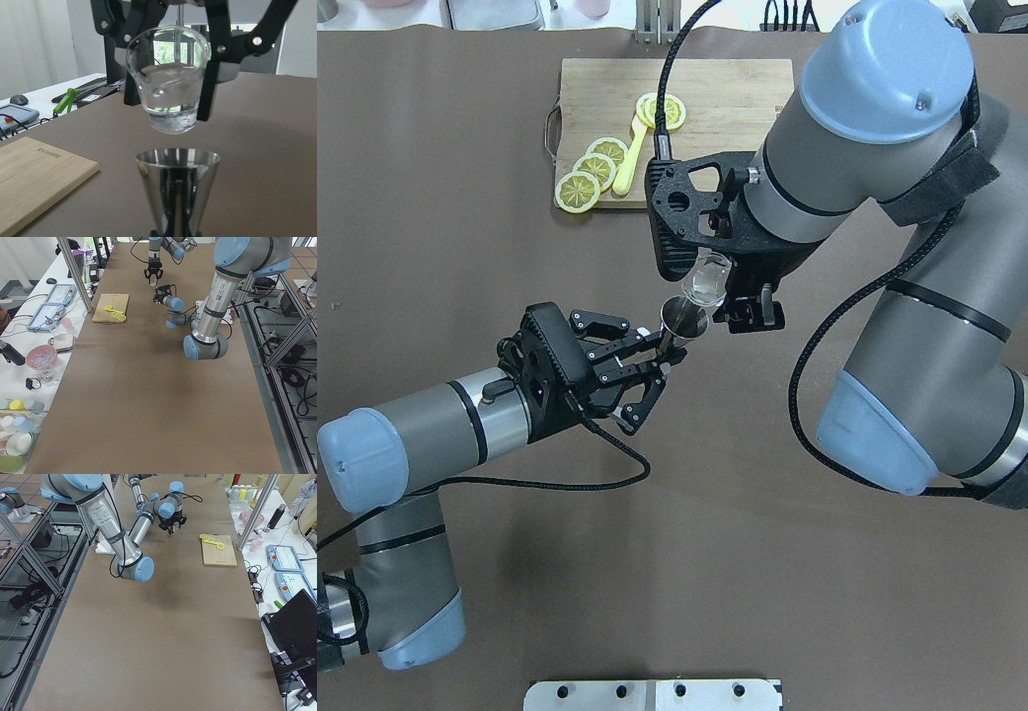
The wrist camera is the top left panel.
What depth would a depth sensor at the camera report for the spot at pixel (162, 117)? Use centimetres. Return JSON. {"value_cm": 16.0}
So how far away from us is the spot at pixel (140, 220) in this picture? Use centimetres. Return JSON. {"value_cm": 34.0}
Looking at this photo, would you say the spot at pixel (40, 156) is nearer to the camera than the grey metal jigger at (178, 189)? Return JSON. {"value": false}
